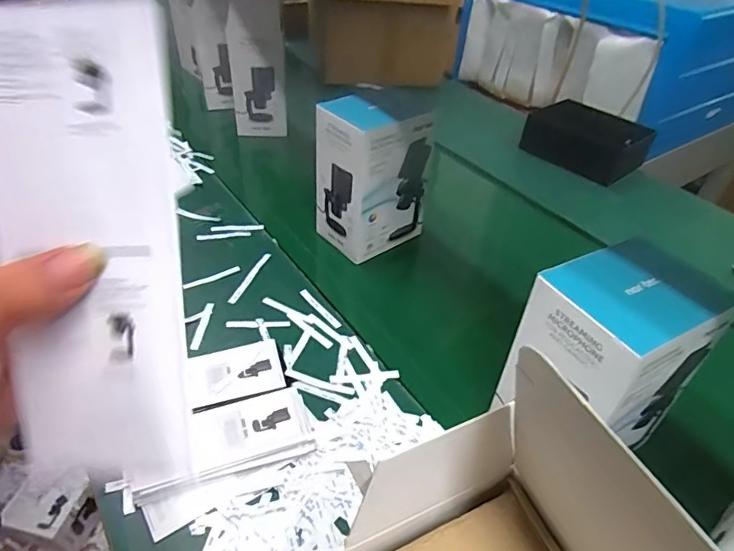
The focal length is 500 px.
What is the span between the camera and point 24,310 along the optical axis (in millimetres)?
180

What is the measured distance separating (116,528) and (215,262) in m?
0.416

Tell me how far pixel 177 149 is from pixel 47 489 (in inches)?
32.41

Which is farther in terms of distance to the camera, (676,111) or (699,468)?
(676,111)

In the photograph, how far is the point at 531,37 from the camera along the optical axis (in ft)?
5.292

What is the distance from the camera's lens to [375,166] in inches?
28.78

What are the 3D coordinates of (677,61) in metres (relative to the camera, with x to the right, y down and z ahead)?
(0.792, -0.545, 1.266)

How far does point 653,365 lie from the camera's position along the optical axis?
41.0cm

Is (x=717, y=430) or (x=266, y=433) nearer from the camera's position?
(x=266, y=433)

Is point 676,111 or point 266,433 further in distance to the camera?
point 676,111

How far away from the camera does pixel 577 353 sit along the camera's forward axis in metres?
0.437

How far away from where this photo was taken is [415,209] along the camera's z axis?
2.812 ft

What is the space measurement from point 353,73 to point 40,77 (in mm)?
1530

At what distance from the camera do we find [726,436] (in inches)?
26.10

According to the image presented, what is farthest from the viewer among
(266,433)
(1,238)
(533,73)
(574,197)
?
(533,73)

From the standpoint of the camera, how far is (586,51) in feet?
4.764

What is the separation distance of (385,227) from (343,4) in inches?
34.66

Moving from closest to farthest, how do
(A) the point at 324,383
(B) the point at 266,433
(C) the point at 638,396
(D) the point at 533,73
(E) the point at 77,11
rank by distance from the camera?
(E) the point at 77,11 → (C) the point at 638,396 → (B) the point at 266,433 → (A) the point at 324,383 → (D) the point at 533,73

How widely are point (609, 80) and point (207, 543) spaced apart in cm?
152.3

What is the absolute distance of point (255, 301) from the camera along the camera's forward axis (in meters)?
0.738

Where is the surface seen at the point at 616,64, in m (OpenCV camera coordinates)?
(0.707, -0.600, 1.410)

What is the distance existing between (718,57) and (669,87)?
0.241 metres

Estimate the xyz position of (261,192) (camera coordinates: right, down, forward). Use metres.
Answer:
(-0.279, -0.219, 1.308)
